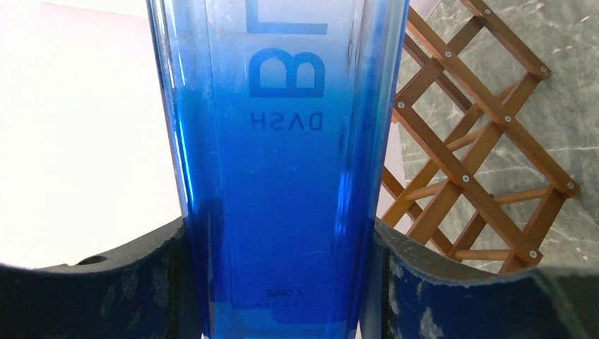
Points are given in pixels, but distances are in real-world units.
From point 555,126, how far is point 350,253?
431 millimetres

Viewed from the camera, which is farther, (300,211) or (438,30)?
(438,30)

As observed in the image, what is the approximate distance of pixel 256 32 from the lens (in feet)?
0.241

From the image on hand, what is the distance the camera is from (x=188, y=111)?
0.081m

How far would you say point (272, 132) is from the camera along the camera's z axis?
0.275 ft

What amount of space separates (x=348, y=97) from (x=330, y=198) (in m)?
0.030

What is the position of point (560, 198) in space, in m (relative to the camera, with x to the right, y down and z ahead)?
(0.308, 0.031, 0.355)

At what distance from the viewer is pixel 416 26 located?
1.200ft

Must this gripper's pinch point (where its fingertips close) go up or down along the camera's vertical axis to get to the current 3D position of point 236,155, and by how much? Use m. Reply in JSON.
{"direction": "up", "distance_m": 0.022}

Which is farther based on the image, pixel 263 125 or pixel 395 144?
pixel 395 144

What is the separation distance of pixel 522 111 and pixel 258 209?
48.6 cm

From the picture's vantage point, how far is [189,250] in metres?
0.099

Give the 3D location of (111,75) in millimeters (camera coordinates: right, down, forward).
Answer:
(-424, -219, 686)

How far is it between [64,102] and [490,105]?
792 mm

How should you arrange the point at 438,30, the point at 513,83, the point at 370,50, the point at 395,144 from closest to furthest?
the point at 370,50 < the point at 513,83 < the point at 438,30 < the point at 395,144

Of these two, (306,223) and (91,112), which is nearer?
(306,223)

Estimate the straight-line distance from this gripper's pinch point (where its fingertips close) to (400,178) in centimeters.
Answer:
63.2

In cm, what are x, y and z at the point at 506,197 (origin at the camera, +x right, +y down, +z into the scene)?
(29.9, 3.7, 43.5)

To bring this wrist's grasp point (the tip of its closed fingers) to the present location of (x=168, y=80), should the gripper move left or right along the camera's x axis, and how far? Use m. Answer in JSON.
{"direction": "left", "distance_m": 0.028}

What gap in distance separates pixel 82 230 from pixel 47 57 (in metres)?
0.400

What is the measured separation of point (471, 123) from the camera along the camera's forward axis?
1.600ft

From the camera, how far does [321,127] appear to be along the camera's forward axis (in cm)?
8.4

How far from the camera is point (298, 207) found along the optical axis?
0.303ft

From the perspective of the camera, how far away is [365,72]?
0.079 meters

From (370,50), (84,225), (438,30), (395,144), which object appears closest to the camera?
(370,50)

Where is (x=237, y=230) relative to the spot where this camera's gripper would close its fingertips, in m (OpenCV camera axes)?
(-0.013, 0.001, -0.055)

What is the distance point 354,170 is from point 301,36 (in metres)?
0.039
